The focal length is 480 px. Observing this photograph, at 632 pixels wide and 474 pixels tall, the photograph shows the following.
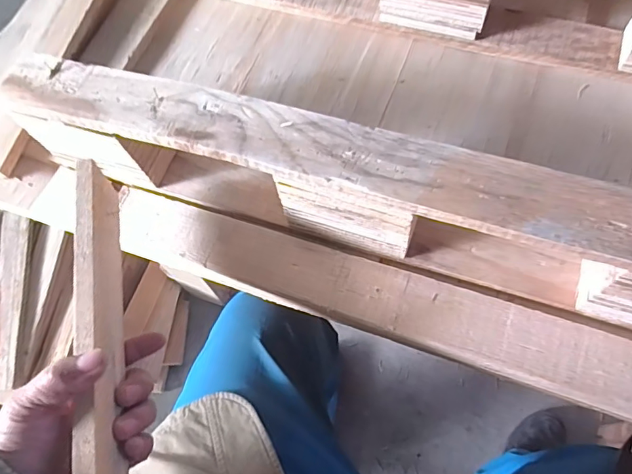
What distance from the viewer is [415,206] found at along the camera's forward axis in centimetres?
36.2

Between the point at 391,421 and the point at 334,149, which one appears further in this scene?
the point at 391,421

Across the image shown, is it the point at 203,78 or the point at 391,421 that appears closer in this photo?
the point at 203,78

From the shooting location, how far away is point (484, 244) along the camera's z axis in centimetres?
45.2

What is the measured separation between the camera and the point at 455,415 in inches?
38.94

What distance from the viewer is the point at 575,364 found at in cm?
39.7

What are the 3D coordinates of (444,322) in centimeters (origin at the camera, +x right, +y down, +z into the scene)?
(11.5, 7.7, 42.4)

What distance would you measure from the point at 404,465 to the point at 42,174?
82.6 centimetres

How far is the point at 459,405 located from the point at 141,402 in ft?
2.590

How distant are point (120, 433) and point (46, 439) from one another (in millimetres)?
49

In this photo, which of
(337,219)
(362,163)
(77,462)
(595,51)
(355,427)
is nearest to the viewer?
(77,462)

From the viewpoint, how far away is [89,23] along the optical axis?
2.040ft

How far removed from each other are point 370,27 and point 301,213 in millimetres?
294

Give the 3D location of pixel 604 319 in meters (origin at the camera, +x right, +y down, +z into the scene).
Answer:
(0.255, 0.073, 0.415)

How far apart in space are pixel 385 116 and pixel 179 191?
0.788 ft

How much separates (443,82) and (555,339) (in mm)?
315

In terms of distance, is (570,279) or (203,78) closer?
(570,279)

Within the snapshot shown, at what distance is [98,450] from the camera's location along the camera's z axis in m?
0.326

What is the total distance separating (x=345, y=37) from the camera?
60.0 cm

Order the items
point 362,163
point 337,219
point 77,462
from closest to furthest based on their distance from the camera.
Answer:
point 77,462
point 362,163
point 337,219

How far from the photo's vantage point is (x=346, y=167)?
380 mm

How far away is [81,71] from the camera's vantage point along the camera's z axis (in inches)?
17.69

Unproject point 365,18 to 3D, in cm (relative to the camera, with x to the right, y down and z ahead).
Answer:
(6.1, -26.6, 60.0)
